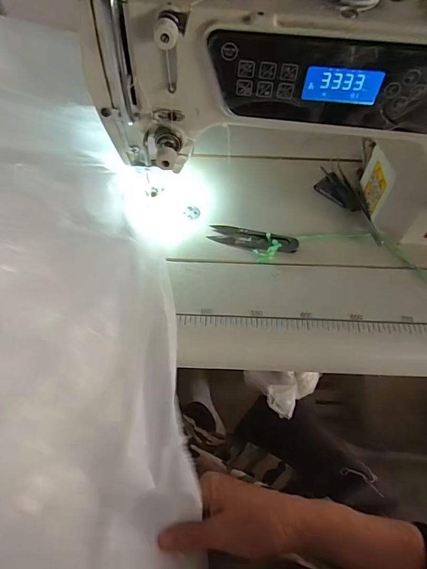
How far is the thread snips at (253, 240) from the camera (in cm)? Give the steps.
Opposite edges: (211, 229), (299, 245)
Real span across the line of sight ≈ 10.0 cm
Span in the image = √((299 - 211)² + (245 - 229)²) = 89 px
Focal length ≈ 380 px
Distance = focal length · real span / span in the image = 380 · 10.0 / 89 = 42.7 cm
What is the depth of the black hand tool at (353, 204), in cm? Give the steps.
Opposite edges: (314, 184), (383, 243)
Real span across the line of sight ≈ 10.8 cm
Span in the image = √((383 - 314)² + (243 - 184)²) = 91 px
Distance = focal length · real span / span in the image = 380 · 10.8 / 91 = 45.1 cm
